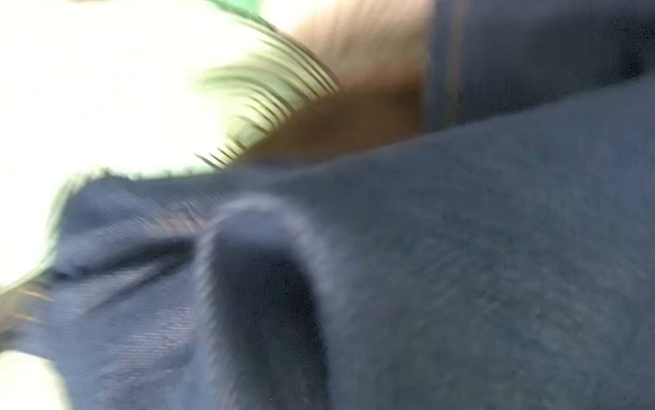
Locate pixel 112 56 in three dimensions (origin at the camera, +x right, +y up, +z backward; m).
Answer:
(-0.105, 0.067, -0.259)

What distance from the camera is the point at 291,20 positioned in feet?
0.810

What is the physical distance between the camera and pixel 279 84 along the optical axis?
11.13 inches

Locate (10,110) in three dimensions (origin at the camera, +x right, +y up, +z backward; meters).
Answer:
(-0.165, 0.043, -0.280)

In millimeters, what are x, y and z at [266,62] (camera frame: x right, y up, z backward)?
(-31, 71, -269)

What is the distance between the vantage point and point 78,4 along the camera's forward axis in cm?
23.2

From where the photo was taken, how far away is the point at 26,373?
467mm

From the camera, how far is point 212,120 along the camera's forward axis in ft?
0.992

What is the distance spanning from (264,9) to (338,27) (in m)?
0.038

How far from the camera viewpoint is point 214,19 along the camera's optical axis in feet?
0.802

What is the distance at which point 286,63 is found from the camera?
269 millimetres

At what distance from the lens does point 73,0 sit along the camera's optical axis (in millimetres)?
230

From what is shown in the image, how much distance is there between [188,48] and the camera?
0.259m
